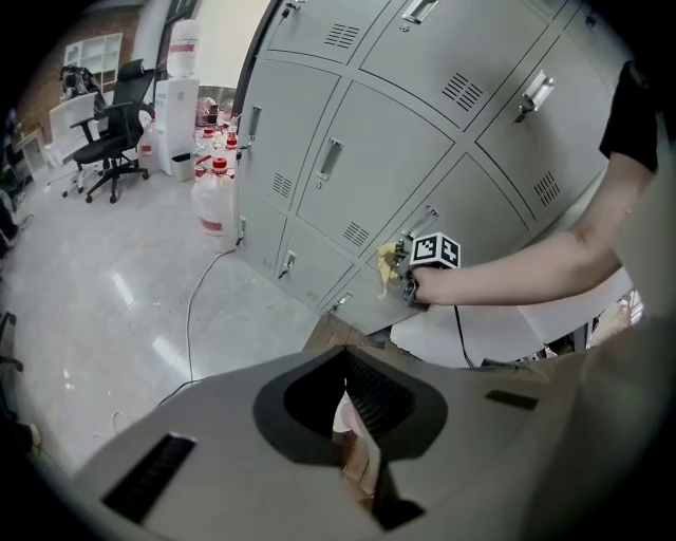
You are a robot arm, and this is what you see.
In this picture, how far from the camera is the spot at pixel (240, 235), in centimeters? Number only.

72.3

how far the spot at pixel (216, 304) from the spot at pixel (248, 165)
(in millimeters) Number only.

671

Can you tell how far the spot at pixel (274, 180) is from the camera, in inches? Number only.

18.4

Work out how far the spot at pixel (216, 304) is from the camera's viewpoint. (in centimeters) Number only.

68.7

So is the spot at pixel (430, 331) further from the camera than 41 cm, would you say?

yep

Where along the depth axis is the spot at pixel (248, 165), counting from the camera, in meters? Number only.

0.462

